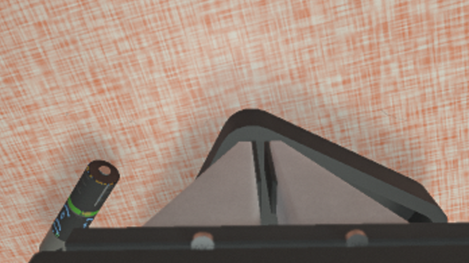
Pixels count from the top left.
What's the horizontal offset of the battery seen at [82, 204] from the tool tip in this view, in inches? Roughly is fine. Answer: 4 inches left
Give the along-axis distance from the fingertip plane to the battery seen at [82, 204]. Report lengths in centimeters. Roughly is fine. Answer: 4 centimeters
